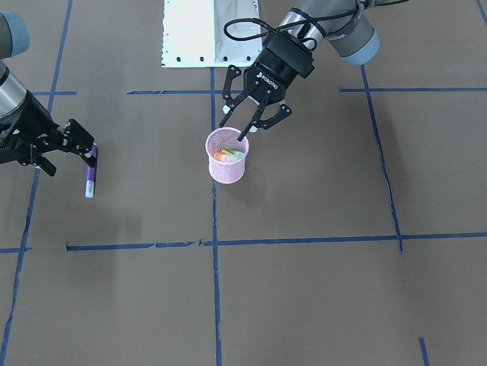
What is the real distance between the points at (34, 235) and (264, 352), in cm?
52.7
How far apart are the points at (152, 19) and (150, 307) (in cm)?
77.2
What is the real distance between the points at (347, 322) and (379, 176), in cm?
34.7
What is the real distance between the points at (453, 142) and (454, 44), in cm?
33.3
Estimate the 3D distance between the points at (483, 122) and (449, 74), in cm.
16.4
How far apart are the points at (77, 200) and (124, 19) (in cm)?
54.3
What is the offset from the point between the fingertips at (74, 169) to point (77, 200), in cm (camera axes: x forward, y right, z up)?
9.5, -3.5, -6.2
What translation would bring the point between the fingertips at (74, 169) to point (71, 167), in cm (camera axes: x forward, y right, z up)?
12.2, -5.8, 1.1
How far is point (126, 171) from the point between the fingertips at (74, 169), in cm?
14.1
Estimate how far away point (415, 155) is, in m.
0.947
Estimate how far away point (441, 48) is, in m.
1.085
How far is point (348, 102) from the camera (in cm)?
100.5
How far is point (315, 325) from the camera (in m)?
0.775
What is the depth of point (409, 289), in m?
0.811
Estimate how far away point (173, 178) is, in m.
0.893
